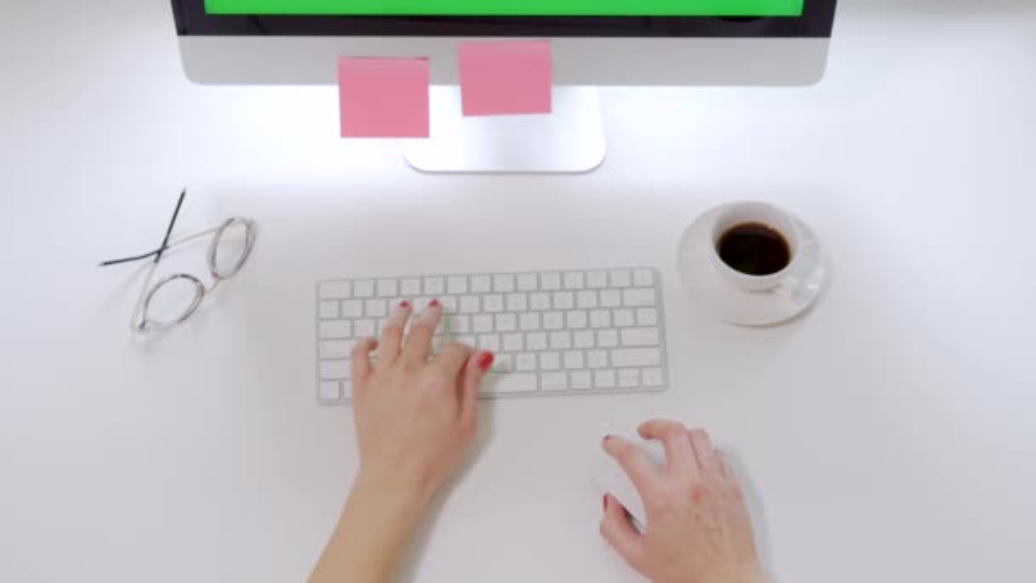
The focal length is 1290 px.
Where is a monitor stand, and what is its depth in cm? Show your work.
Pixel: (513, 137)
Edges: (406, 144), (604, 132)
Size in pixels = sqrt((604 - 406)^2 + (144 - 132)^2) = 198 px
Real size ≈ 17.3 cm
Depth = focal length * real size / size in pixels = 1290 * 17.3 / 198 = 112.7 cm
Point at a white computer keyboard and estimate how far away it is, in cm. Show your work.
Pixel: (512, 326)
Edges: (317, 323), (661, 333)
Size in pixels = sqrt((661 - 317)^2 + (333 - 323)^2) = 344 px
Real size ≈ 28.0 cm
Depth = focal length * real size / size in pixels = 1290 * 28.0 / 344 = 105.0 cm
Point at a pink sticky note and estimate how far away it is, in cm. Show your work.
Pixel: (505, 77)
Edges: (460, 77), (551, 77)
Size in pixels = 551 - 460 = 91 px
Real size ≈ 7.1 cm
Depth = focal length * real size / size in pixels = 1290 * 7.1 / 91 = 100.6 cm
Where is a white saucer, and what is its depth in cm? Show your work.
Pixel: (743, 300)
Edges: (680, 265), (820, 294)
Size in pixels = sqrt((820 - 680)^2 + (294 - 265)^2) = 143 px
Real size ≈ 11.6 cm
Depth = focal length * real size / size in pixels = 1290 * 11.6 / 143 = 104.6 cm
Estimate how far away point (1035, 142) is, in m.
1.127
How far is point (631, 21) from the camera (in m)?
1.000
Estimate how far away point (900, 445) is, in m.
1.022
